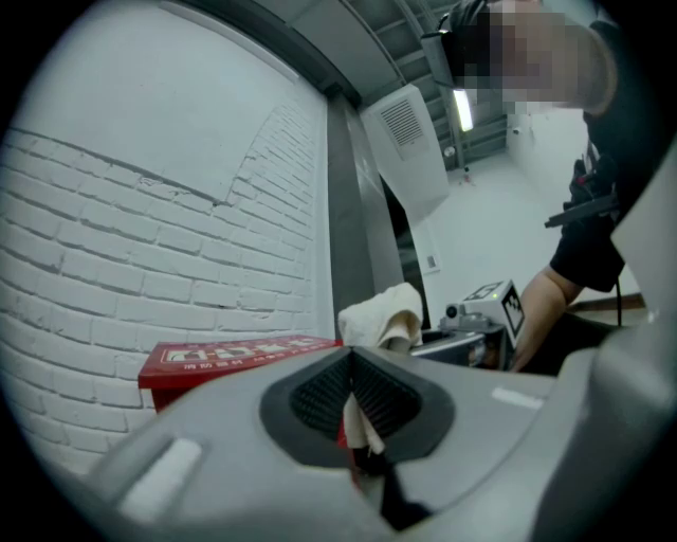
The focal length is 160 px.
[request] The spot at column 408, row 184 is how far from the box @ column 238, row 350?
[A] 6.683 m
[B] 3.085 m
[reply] B
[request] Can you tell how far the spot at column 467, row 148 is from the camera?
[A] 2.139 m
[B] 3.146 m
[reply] A
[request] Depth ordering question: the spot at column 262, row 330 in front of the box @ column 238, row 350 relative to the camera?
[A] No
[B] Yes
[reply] A
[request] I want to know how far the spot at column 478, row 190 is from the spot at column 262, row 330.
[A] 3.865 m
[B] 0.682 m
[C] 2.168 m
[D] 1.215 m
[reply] A
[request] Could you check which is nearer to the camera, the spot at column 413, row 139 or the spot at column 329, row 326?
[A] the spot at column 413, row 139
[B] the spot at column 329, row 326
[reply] B
